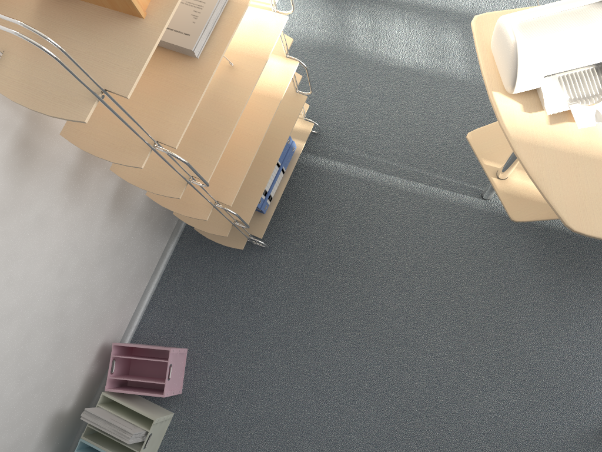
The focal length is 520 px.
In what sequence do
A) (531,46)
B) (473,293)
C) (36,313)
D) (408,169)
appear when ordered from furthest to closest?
(408,169)
(473,293)
(36,313)
(531,46)

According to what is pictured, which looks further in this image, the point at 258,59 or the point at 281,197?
the point at 281,197

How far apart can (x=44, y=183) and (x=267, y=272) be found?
1.04 metres

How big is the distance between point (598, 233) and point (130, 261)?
1.63 meters

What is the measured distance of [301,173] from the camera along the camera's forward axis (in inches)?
92.4

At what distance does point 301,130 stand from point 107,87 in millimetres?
1337

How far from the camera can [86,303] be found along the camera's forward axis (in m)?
1.88

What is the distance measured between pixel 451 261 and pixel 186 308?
115cm

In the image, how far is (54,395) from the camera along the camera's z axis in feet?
6.25

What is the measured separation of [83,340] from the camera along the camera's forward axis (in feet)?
6.41

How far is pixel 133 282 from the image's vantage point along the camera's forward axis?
216cm

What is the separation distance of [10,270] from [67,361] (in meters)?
0.58

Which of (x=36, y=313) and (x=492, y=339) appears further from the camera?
(x=492, y=339)

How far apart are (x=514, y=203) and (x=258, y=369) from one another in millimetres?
1203

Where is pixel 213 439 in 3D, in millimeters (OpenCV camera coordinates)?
(-356, 872, 2127)

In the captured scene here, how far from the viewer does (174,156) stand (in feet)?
4.00

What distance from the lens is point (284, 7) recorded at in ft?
8.39

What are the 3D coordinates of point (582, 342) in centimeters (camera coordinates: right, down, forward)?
(110, 45, 204)

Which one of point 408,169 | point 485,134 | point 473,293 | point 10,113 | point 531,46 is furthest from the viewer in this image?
point 408,169

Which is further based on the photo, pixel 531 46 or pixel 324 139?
pixel 324 139

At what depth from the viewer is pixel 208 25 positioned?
4.03ft

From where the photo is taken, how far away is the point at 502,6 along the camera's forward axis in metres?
2.41

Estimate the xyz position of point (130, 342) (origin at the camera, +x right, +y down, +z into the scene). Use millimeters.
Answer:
(-743, 505, 2267)
